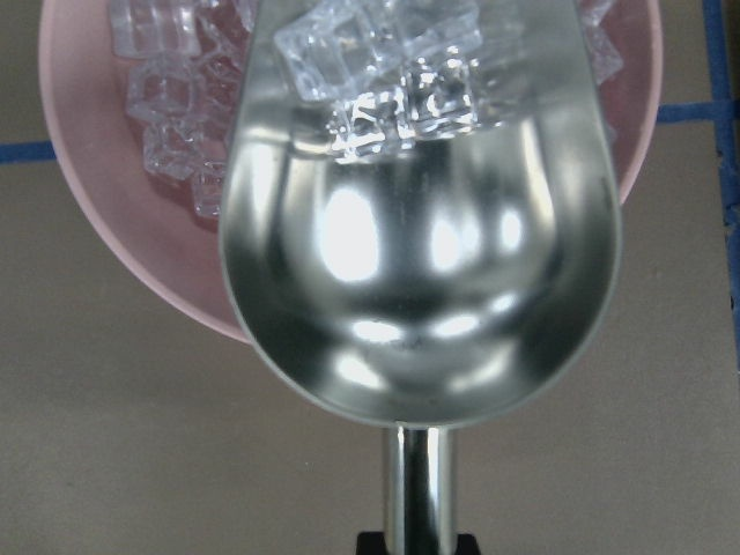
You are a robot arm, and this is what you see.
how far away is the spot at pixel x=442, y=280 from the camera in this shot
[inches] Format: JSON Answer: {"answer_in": 5.8}
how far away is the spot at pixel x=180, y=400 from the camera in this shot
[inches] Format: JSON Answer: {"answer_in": 10.3}
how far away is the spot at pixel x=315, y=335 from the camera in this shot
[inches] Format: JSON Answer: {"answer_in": 5.4}
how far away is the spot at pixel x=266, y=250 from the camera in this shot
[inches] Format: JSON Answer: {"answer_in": 5.7}
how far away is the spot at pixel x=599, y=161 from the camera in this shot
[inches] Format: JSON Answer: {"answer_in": 5.8}
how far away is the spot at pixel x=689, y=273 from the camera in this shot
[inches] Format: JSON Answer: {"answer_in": 10.5}
